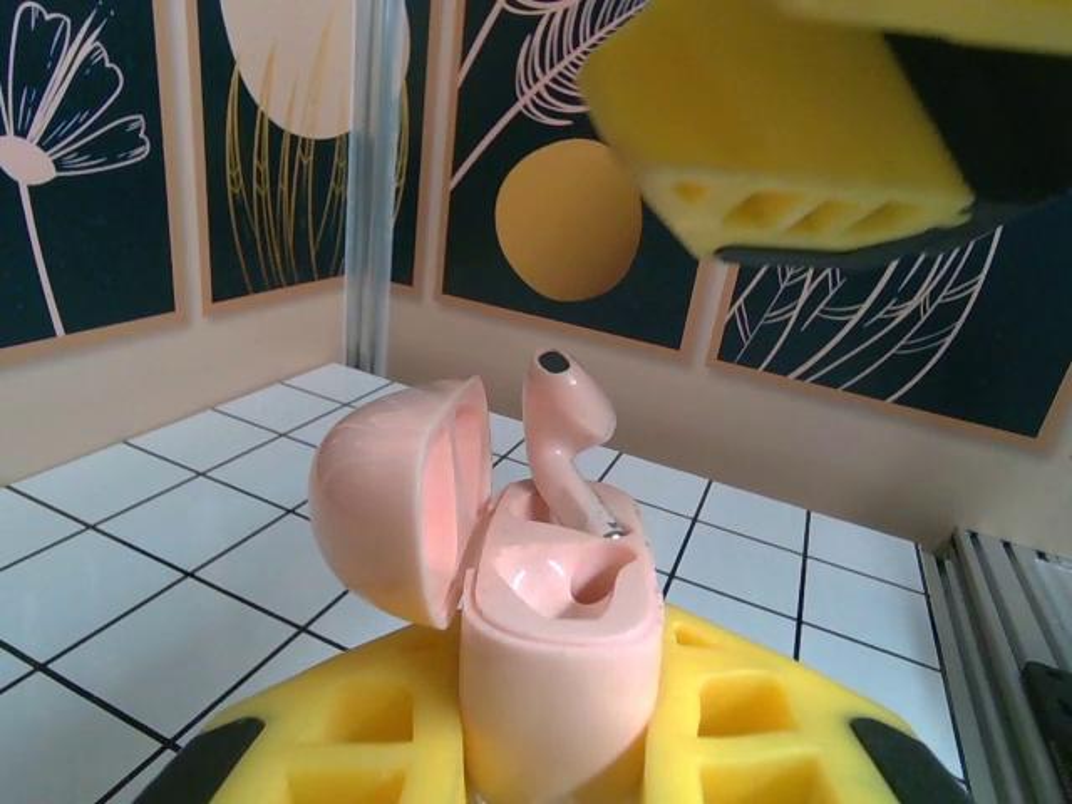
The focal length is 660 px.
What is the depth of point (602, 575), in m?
0.084
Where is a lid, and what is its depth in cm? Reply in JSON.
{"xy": [392, 494], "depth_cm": 7.4}
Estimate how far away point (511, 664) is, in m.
0.067
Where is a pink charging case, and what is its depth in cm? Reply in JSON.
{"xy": [561, 654], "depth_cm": 6.6}
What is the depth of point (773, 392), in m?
0.715
